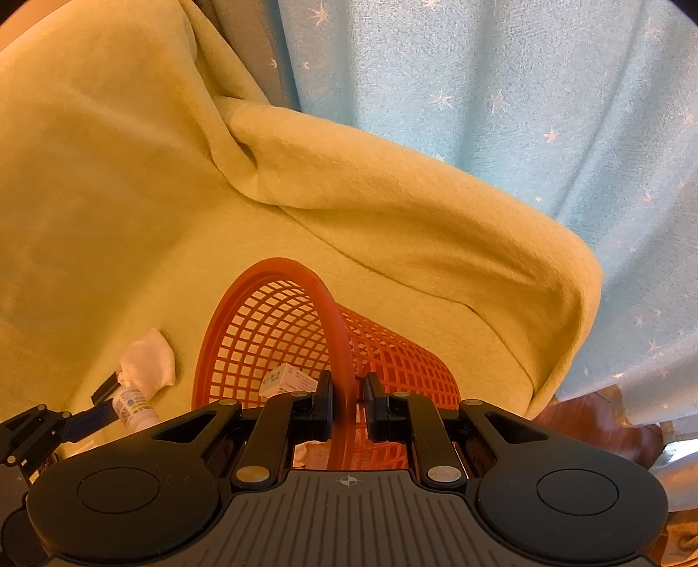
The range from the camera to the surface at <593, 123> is 0.247 metres.
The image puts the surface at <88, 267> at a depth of 0.361 metres.
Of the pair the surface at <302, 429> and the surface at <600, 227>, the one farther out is the surface at <600, 227>.
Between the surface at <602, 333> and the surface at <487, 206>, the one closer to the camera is the surface at <487, 206>.
